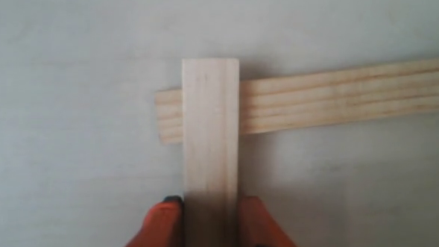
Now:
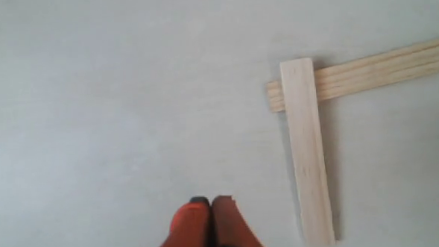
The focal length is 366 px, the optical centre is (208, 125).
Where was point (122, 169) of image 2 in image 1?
out of view
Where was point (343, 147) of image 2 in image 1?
hidden
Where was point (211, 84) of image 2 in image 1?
[53, 78]
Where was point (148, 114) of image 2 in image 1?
out of view
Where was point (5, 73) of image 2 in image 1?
out of view
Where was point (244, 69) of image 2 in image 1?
[118, 59]
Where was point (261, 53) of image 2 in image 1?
[152, 35]
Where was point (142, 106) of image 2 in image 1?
out of view
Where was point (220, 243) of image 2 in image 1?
on the gripper
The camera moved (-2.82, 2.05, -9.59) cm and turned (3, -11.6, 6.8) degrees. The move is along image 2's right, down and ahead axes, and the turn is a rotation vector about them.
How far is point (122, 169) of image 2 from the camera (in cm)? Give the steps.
In image 1: out of view, so can't triangulate
Depth by eye ≈ 23.2 cm
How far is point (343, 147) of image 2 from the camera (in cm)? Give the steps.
In image 1: hidden, so can't triangulate
Depth by eye ≈ 21.4 cm
